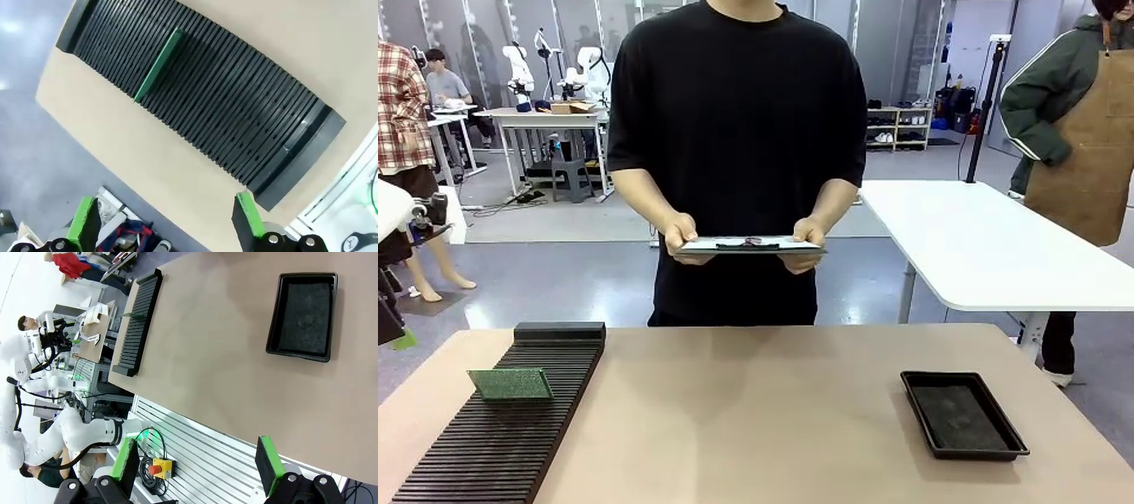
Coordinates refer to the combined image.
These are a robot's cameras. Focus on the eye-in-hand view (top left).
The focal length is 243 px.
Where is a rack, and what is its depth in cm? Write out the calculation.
Pixel: (222, 95)
Edges: (162, 121), (231, 32)
Apparent size = √((231 - 162)² + (121 - 32)²) = 113 px
Physical size ≈ 17.9 cm
Depth = focal length × physical size / apparent size = 243 × 17.9 / 113 = 38.5 cm
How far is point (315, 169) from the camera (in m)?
0.339
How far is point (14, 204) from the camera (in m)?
2.319
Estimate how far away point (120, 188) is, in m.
1.647
